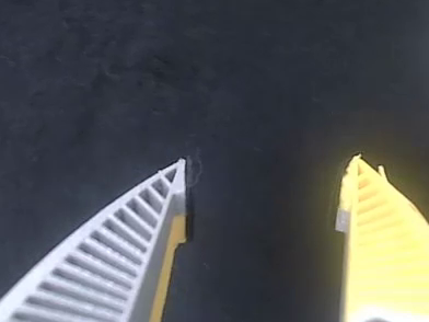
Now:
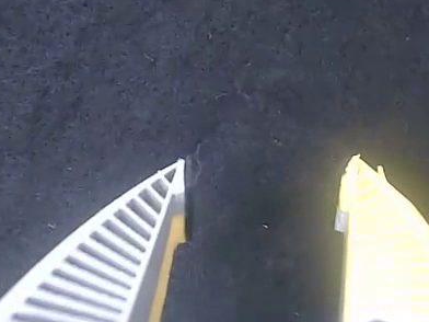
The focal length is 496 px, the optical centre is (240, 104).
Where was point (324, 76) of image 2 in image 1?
[196, 37]
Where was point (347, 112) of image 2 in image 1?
[225, 66]
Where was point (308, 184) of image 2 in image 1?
[200, 145]
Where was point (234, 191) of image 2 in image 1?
[129, 171]
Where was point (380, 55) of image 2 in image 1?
[247, 2]
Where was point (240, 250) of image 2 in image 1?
hidden
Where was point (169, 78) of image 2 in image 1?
[40, 79]
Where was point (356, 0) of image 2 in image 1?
out of view
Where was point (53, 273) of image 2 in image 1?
on the gripper
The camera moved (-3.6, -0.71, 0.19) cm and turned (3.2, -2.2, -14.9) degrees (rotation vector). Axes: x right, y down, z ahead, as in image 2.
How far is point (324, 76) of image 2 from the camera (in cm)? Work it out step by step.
In image 1: (196, 37)
Lens distortion: small
With the camera's turn undone = (196, 37) rotated by (-3.2, 2.2, 14.9) degrees = (230, 58)
Shift in x = 230 - 324 = -94 px
Pixels from centre = 230 - 240 = -10 px
Depth = (focal length * move right - pixels from centre * move ahead) / shift = (496 * (-3.6) - (-10) * 0.19) / (-94) = (-1785.6 - (-1.9)) / (-94) = -1783.7 / (-94) = 19.0 cm
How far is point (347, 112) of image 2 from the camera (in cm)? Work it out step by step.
In image 1: (225, 66)
Lens distortion: small
With the camera's turn undone = (225, 66) rotated by (-3.2, 2.2, 14.9) degrees = (251, 93)
Shift in x = 251 - 347 = -96 px
Pixels from centre = 251 - 240 = 11 px
Depth = (focal length * move right - pixels from centre * move ahead) / shift = (496 * (-3.6) - 11 * 0.19) / (-96) = (-1785.6 - 2.09) / (-96) = -1787.69 / (-96) = 18.6 cm
